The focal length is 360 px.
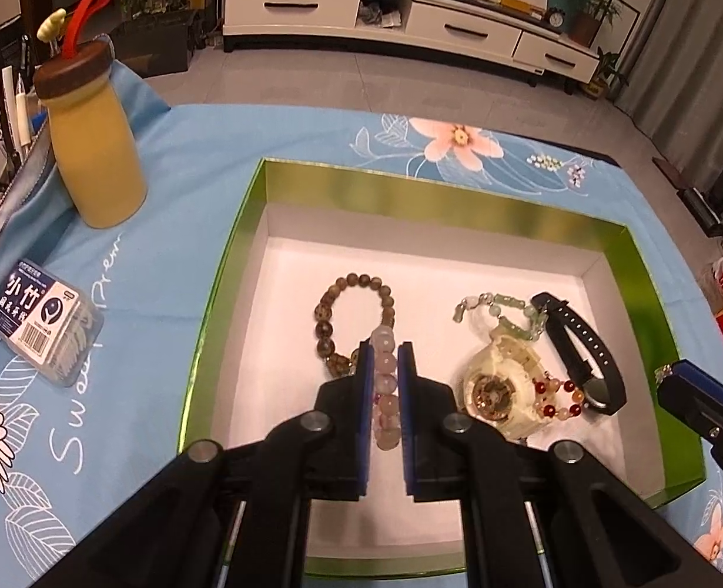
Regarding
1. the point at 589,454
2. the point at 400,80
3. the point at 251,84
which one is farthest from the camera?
the point at 400,80

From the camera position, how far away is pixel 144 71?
44.45 inches

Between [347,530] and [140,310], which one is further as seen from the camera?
[140,310]

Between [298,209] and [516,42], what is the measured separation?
6.118ft

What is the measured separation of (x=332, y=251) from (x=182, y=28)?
1.464m

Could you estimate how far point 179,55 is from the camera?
1.128 meters

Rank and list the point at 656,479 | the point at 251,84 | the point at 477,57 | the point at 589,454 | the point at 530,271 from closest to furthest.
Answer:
the point at 589,454, the point at 656,479, the point at 530,271, the point at 251,84, the point at 477,57

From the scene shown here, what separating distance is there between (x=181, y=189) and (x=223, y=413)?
0.645 ft

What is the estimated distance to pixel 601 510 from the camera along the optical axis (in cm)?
5.0

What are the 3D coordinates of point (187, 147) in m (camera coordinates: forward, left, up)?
(0.298, 0.170, 0.136)

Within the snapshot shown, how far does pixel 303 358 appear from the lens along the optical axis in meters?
0.214

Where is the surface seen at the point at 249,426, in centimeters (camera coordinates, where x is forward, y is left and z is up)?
(18.6, 6.3, -7.5)

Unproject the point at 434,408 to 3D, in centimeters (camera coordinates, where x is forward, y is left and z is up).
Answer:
(8.7, -1.8, -2.9)

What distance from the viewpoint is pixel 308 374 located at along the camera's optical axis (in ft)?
0.685

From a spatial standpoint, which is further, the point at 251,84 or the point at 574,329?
the point at 251,84

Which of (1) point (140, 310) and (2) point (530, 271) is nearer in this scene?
(1) point (140, 310)

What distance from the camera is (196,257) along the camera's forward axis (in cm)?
24.0

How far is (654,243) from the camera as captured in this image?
1.124 ft

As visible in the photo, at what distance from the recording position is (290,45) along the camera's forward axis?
4.518 feet

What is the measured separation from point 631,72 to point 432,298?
2.807 metres

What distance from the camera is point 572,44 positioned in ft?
4.612

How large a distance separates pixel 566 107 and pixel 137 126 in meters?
2.105

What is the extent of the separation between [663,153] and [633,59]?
73.5 centimetres
